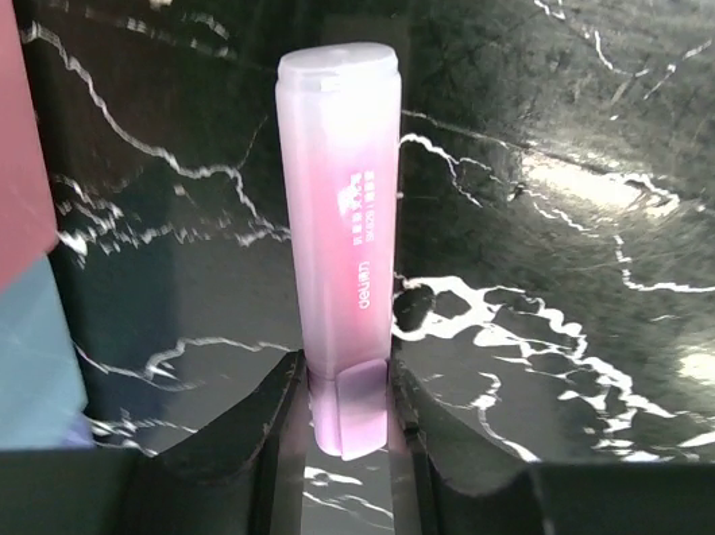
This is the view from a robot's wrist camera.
the pink marker real width: 2 cm.
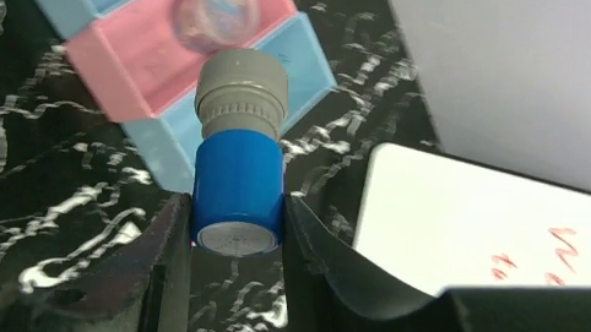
the grey cap real width: 3 cm.
